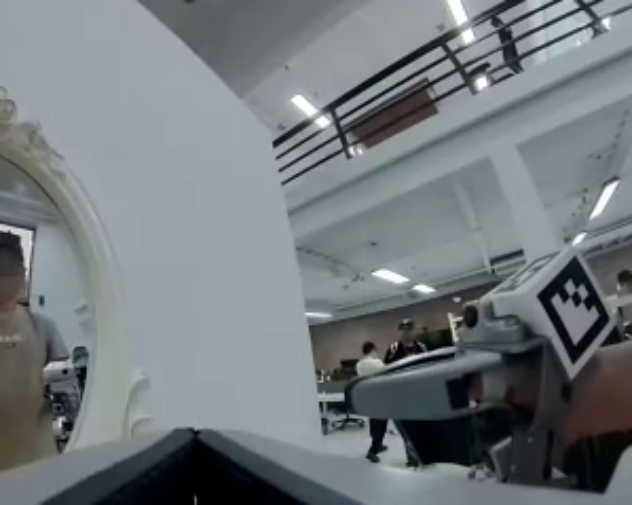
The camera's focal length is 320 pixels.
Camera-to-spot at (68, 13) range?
I'd say 20.0 inches.

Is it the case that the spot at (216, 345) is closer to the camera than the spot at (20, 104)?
no

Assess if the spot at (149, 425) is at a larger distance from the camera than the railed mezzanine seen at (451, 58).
no

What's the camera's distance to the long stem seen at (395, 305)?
I can't tell, because I don't see any long stem.

